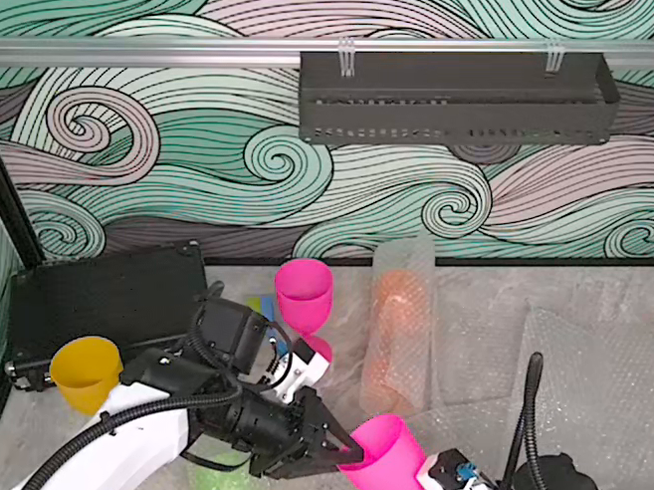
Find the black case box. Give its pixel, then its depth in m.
(153, 297), 1.204 m
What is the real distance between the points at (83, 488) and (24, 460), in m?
0.576
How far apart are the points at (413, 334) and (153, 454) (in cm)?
56.9
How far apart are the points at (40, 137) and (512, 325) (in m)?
0.781
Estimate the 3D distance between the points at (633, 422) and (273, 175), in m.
0.660
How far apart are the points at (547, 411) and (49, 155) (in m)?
0.844
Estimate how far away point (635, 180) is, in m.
1.167
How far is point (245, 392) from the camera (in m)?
0.705
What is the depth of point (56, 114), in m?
1.064
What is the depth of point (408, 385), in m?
0.986
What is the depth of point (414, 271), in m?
1.102
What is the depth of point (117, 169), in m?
1.126
